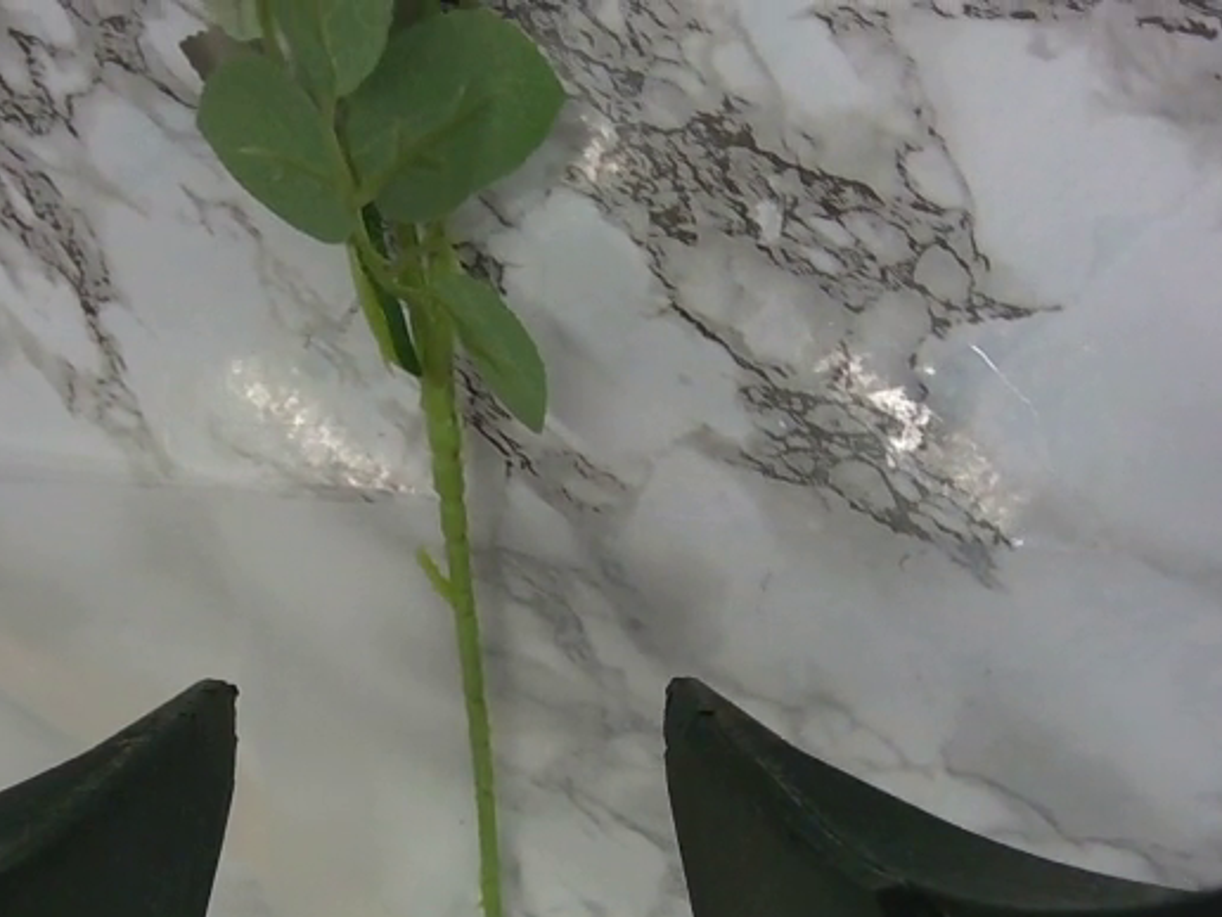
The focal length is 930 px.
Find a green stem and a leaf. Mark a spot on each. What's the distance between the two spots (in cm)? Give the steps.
Green stem: at (434, 330), depth ≈ 17.7 cm
Leaf: at (460, 100), depth ≈ 15.1 cm
Offset across the image ≈ 3.2 cm
Depth offset = 17.7 − 15.1 = 2.6 cm
Total distance = √(offset across the image² + depth offset²) = √(3.2² + 2.6²) = 4.1 cm
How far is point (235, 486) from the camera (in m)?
0.22
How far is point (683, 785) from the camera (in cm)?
13.6
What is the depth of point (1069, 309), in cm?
18.0
